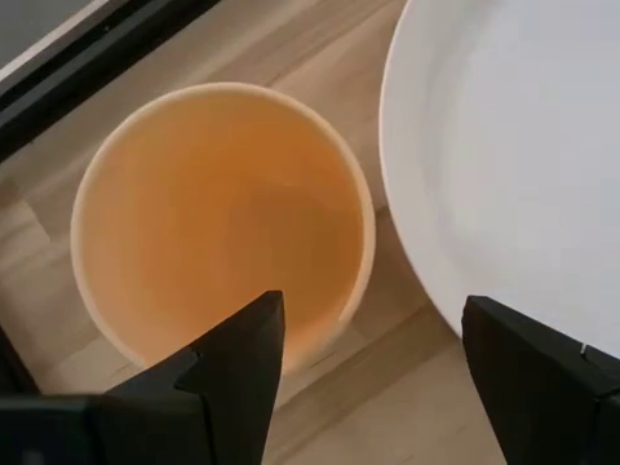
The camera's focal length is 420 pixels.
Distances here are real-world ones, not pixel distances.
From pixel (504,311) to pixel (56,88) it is 25 centimetres.
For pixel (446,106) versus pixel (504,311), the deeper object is pixel (446,106).
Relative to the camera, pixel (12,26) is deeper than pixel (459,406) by 5 centimetres.
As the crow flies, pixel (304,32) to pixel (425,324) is 17 centimetres.
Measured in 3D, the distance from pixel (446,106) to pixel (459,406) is 15 centimetres.
